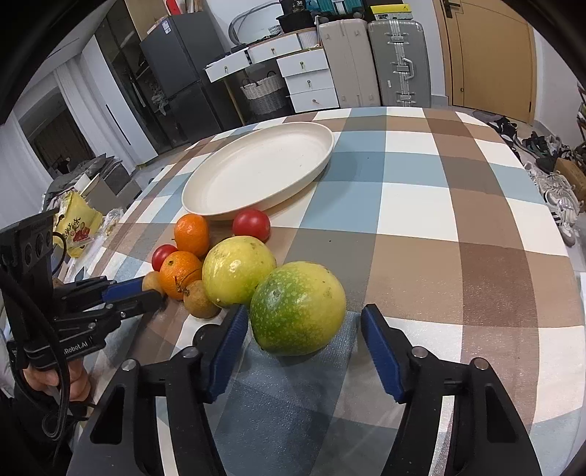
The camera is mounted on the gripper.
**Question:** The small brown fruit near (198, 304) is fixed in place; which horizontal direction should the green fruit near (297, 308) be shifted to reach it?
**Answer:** left

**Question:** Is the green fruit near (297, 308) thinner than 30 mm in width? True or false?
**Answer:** false

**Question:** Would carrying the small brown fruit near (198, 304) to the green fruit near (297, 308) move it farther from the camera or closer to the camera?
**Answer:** closer

